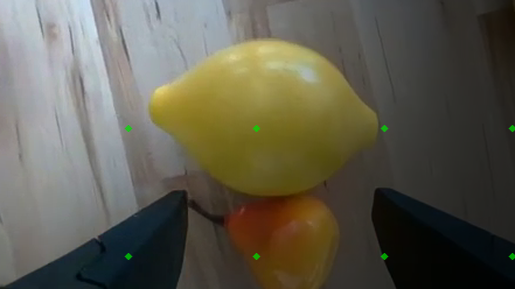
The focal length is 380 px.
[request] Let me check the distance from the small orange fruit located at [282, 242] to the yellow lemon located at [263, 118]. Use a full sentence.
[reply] Taking depth into account, the small orange fruit located at [282, 242] and the yellow lemon located at [263, 118] are 37 mm apart.
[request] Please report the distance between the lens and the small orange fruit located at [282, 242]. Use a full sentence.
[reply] The photo places the small orange fruit located at [282, 242] at a depth of 109 mm.
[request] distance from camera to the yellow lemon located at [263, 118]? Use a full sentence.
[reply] From the viewpoint of this photo, the yellow lemon located at [263, 118] is 98 mm away.
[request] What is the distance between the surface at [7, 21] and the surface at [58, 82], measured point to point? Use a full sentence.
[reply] Measured point to point, the surface at [7, 21] and the surface at [58, 82] are 28 mm apart.
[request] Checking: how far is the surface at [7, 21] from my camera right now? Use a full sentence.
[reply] Measured from the camera, the surface at [7, 21] is 127 mm away.
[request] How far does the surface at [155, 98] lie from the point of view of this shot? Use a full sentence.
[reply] The surface at [155, 98] appears at a camera distance of 110 mm.
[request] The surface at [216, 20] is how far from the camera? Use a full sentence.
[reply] In camera coordinates, the surface at [216, 20] has a depth of 132 mm.
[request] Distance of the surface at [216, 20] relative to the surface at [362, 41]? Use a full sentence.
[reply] The distance from the surface at [362, 41] to the surface at [216, 20] is 53 mm.
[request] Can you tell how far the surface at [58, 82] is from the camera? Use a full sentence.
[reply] The distance from the camera to the surface at [58, 82] comes out to 129 mm.
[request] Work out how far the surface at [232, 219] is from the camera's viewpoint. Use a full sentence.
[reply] The depth at the surface at [232, 219] is 122 mm.
